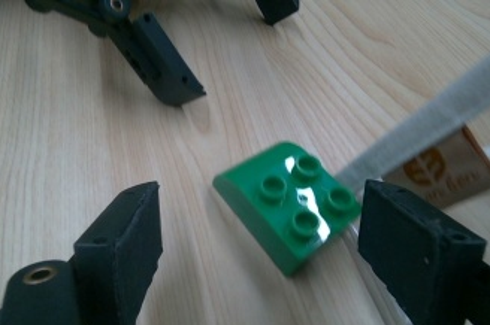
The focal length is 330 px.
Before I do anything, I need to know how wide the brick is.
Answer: The width of the brick is 36 millimetres.
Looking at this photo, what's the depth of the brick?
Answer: Relative to the camera, the brick sits at a depth of 111 millimetres.
